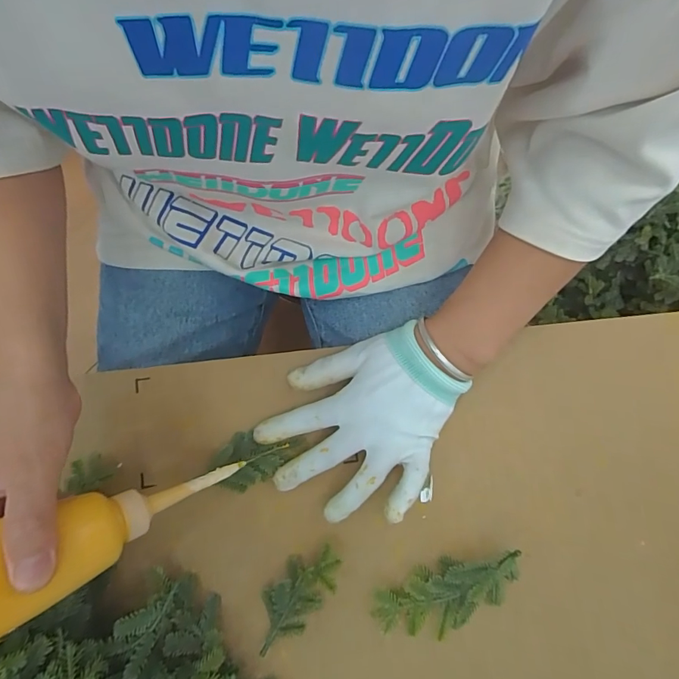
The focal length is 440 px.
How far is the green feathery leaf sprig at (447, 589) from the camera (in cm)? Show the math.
Edge pixels: (384, 632), (518, 549)
Physical span ≈ 11.8 cm
Apparent span = √((518 − 384)² + (632 − 549)²) = 158 px
Distance = focal length × physical span / apparent span = 440 × 11.8 / 158 = 32.9 cm
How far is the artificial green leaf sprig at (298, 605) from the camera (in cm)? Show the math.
Edge pixels: (337, 556), (259, 654)
Physical span ≈ 9.6 cm
Apparent span = √((337 − 259)² + (654 − 556)²) = 125 px
Distance = focal length × physical span / apparent span = 440 × 9.6 / 125 = 33.8 cm
